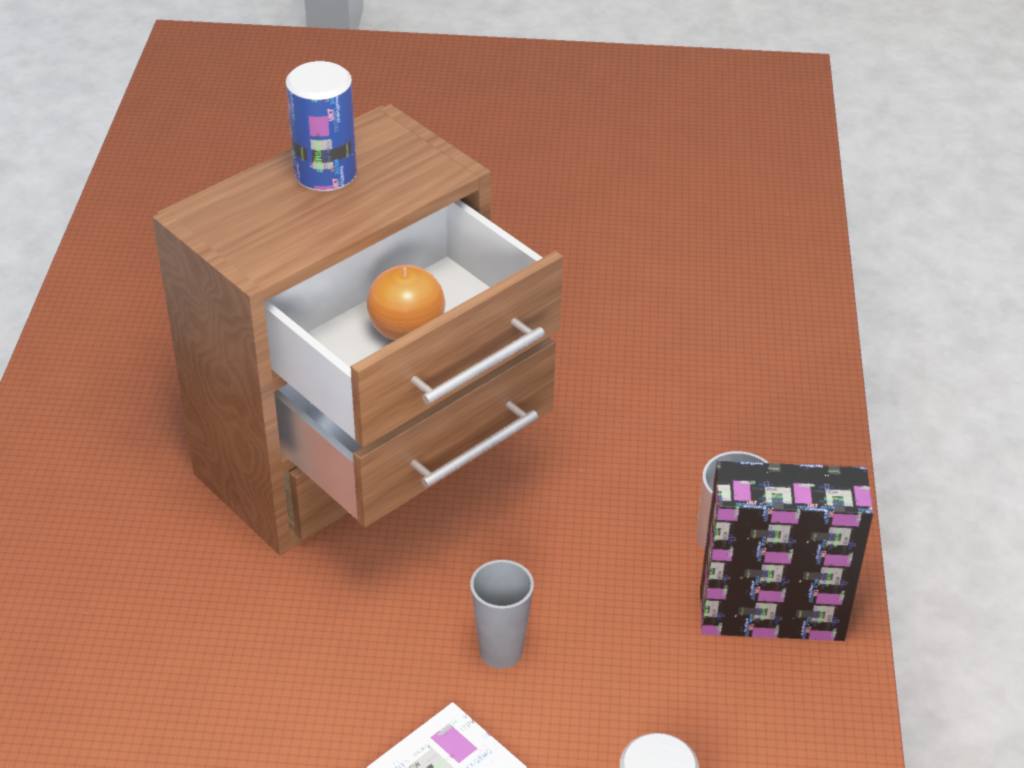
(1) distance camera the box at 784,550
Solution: Roughly 5.8 ft.
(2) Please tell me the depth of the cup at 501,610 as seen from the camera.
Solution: Roughly 5.8 ft.
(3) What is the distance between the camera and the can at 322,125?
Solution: Roughly 5.8 ft.
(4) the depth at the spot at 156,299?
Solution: Roughly 7.5 ft.
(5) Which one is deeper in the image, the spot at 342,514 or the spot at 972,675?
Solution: The spot at 972,675.
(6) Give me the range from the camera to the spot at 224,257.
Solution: Roughly 5.7 ft.
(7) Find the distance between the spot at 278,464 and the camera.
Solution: Roughly 6.1 ft.
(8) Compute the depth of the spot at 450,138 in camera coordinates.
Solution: Roughly 8.4 ft.
